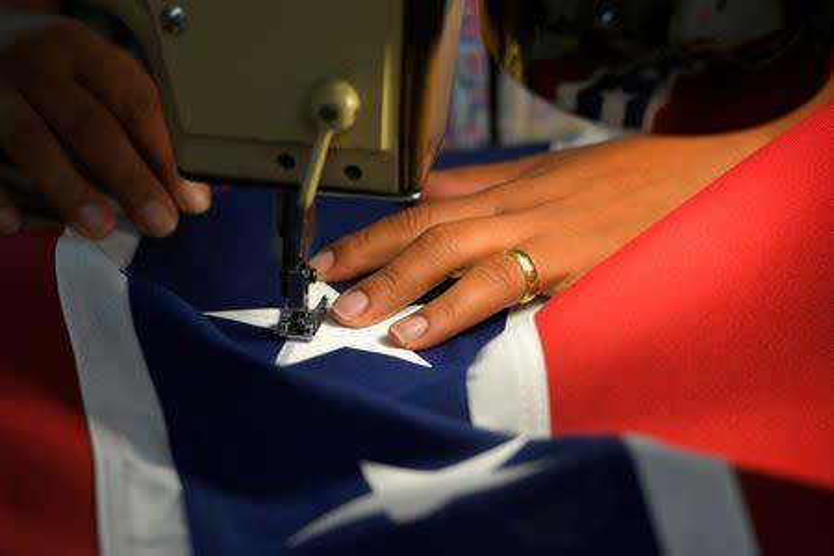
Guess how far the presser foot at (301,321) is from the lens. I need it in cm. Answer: 43.8 centimetres
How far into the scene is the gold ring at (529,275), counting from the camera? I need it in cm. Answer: 45.8 centimetres
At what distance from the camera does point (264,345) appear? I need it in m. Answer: 0.437 metres
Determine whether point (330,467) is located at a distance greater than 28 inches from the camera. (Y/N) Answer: N
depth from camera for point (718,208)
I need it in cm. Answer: 45.1 centimetres
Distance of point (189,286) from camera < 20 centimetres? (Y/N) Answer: N
